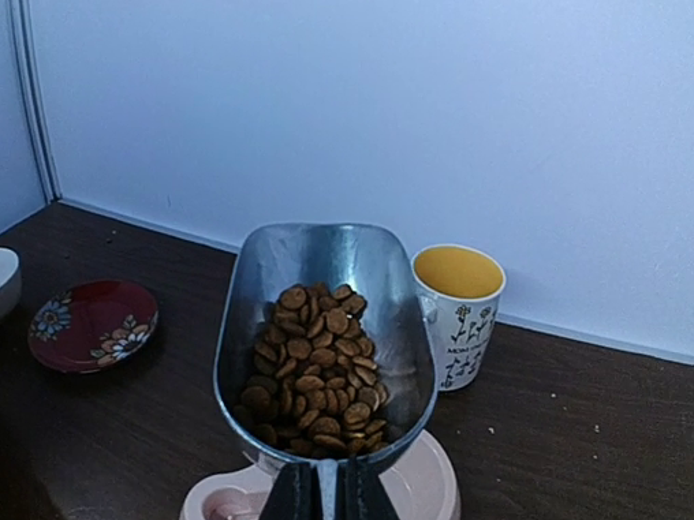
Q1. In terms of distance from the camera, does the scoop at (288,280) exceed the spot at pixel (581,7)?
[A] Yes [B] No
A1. B

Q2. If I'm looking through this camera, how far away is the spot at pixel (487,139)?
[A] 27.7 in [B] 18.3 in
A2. B

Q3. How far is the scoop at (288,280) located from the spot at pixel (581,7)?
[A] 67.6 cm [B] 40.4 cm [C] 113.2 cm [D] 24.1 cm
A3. B

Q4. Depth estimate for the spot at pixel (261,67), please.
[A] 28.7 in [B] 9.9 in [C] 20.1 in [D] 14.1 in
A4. C

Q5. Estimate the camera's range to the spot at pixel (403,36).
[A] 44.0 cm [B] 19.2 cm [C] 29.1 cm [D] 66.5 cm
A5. A

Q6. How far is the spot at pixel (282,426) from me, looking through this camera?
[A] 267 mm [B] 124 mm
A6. B

